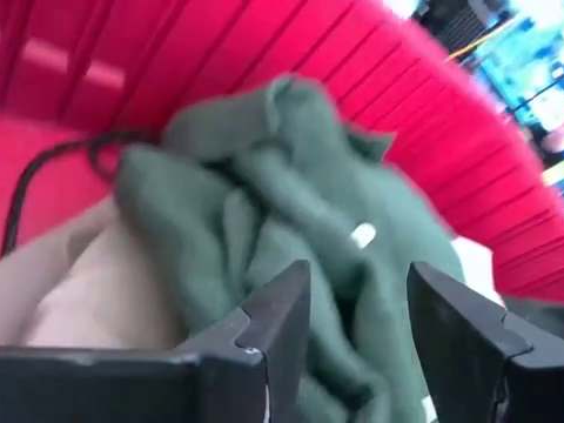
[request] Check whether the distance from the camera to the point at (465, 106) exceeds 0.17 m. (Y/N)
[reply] Y.
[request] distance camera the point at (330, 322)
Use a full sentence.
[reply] The distance between the lens and the point at (330, 322) is 0.159 m.
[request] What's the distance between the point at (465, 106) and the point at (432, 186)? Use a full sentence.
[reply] The direct distance between the point at (465, 106) and the point at (432, 186) works out to 0.115 m.
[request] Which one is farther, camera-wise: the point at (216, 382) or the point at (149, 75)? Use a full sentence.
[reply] Comparing the point at (216, 382) with the point at (149, 75), the object at greater depth is the point at (149, 75).
